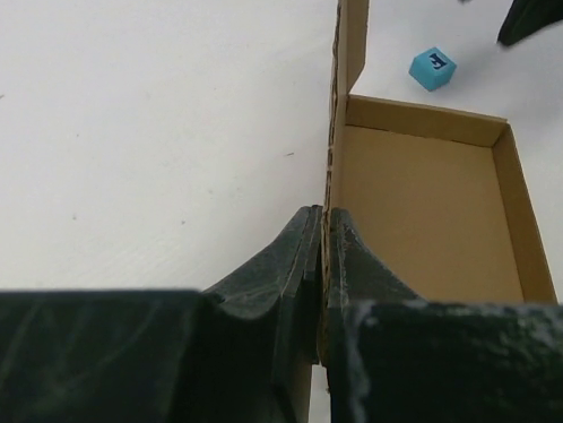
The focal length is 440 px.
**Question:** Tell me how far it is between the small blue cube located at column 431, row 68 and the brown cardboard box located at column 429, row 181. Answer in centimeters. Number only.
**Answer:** 10.7

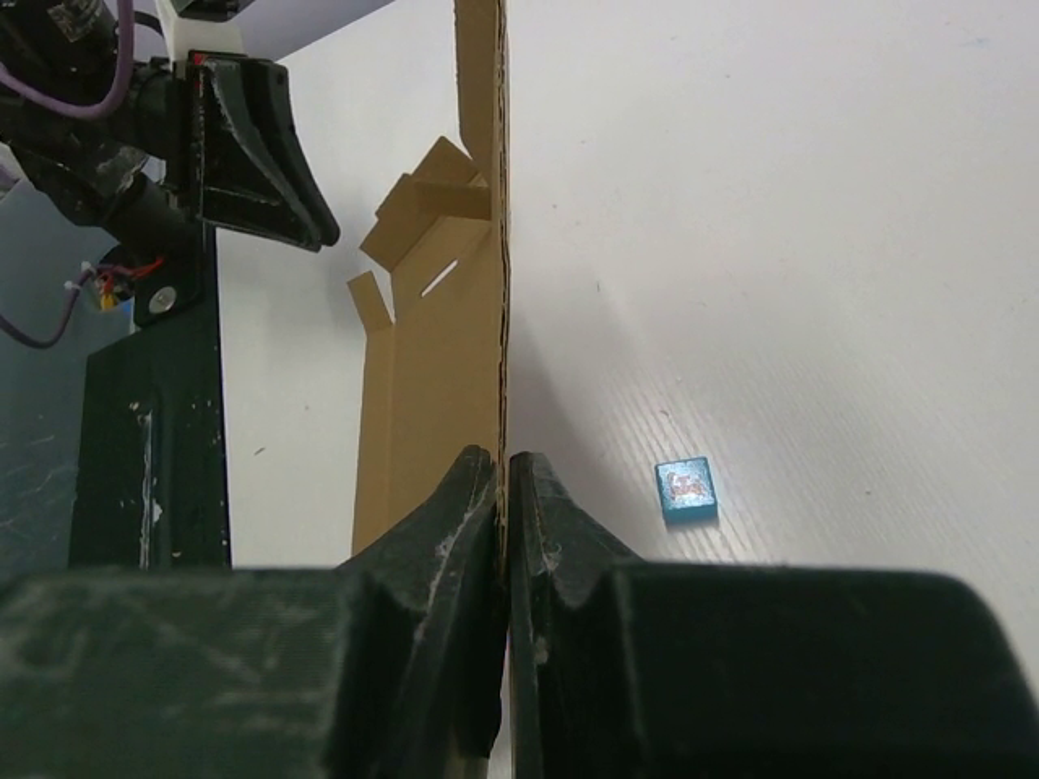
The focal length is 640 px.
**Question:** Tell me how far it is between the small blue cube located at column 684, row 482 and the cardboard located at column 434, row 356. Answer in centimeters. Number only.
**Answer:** 15.6

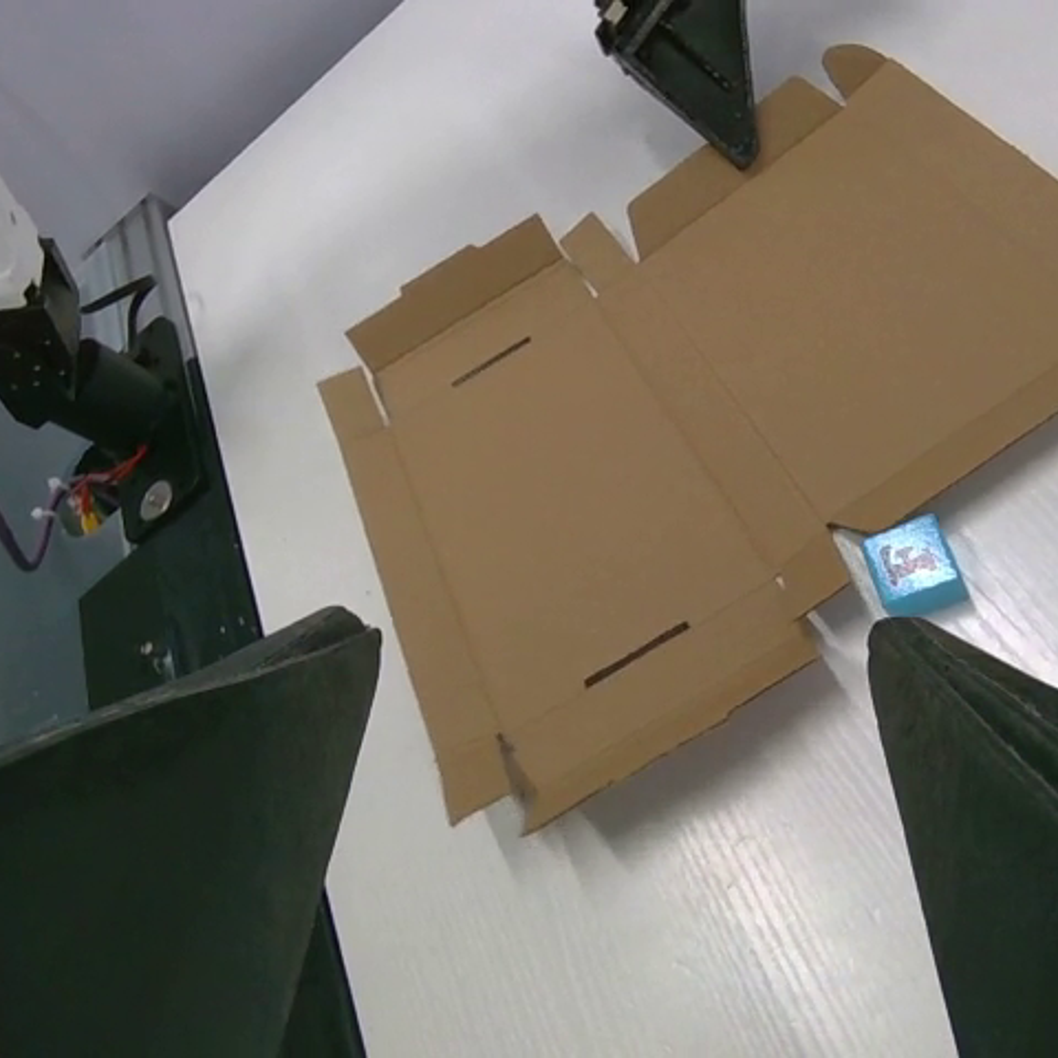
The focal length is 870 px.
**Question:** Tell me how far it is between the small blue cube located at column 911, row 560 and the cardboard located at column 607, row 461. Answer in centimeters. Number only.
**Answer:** 15.5

